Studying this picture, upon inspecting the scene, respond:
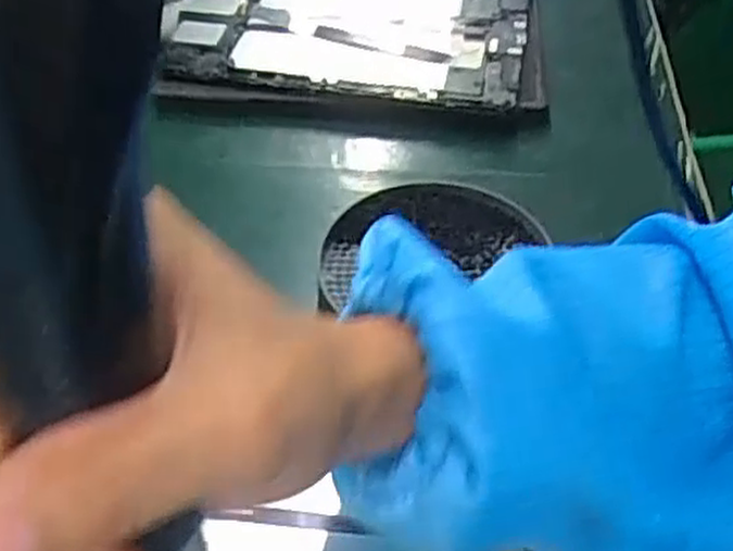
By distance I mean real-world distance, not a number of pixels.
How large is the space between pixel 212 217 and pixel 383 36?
167mm

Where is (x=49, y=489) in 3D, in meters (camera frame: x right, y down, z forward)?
(-0.053, 0.036, 0.140)

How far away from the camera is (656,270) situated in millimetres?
300

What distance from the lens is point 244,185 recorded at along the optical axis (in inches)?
19.33

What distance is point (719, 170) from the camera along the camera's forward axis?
0.686 meters

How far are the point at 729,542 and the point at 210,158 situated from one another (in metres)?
0.334

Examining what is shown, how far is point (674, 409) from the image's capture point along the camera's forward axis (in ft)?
0.936

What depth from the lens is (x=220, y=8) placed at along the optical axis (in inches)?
23.01

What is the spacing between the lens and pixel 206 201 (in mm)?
485

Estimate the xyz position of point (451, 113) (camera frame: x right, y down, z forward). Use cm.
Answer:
(4.9, -9.4, 50.3)

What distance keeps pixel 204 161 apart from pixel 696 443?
1.021 ft

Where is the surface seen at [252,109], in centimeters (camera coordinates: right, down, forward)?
(-6.9, -9.9, 51.4)

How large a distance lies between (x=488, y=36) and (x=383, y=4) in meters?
0.071

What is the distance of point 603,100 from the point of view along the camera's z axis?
0.524m

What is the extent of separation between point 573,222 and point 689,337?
20.6 cm

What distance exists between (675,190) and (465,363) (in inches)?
13.07

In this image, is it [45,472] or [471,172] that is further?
[471,172]

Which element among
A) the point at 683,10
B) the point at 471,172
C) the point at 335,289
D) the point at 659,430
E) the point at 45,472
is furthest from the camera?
the point at 683,10

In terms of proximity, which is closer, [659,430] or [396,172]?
[659,430]

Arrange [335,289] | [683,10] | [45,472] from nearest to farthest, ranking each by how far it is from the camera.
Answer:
[45,472] < [335,289] < [683,10]

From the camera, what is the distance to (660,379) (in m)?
0.278

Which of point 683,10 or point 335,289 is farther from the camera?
point 683,10

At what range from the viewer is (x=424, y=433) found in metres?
0.228
